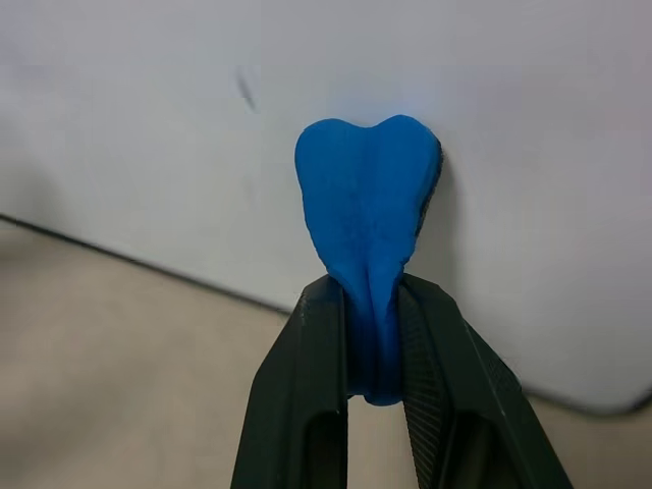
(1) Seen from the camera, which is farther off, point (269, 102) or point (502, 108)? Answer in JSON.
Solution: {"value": "point (269, 102)"}
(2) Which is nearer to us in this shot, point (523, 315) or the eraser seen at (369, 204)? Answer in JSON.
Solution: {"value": "eraser seen at (369, 204)"}
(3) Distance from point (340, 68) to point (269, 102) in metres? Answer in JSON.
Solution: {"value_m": 0.023}
